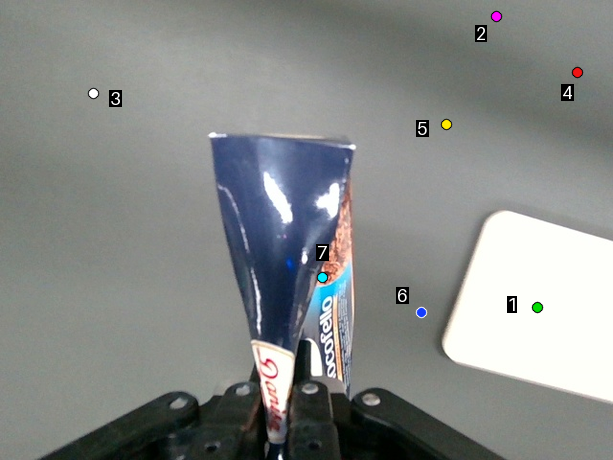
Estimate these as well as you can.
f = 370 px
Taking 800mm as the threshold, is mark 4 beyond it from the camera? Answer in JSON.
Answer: {"value": false}
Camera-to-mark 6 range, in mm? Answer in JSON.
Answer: {"value_mm": 524}
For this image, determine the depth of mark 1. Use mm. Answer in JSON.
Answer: {"value_mm": 532}
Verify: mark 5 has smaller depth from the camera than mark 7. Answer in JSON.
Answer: {"value": false}
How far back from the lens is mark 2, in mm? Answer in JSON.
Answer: {"value_mm": 453}
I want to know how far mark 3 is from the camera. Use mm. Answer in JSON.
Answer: {"value_mm": 459}
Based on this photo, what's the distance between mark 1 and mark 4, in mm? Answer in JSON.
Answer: {"value_mm": 314}
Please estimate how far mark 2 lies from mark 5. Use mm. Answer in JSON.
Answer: {"value_mm": 140}
